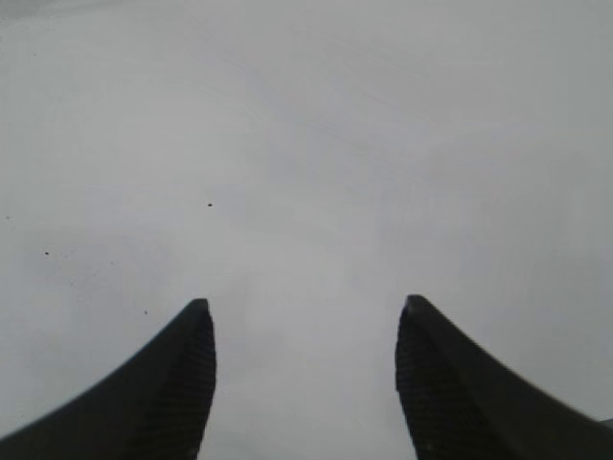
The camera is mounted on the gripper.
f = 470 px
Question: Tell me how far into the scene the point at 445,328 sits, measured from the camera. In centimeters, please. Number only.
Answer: 10.0

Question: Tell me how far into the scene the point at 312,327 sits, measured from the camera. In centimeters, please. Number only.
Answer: 31.4

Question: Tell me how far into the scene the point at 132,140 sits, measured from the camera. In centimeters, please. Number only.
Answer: 27.9

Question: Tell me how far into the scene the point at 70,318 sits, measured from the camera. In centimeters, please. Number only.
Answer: 29.9

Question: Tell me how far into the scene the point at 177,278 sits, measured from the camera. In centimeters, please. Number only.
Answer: 29.9

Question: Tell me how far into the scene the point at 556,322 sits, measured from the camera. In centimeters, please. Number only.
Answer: 32.8

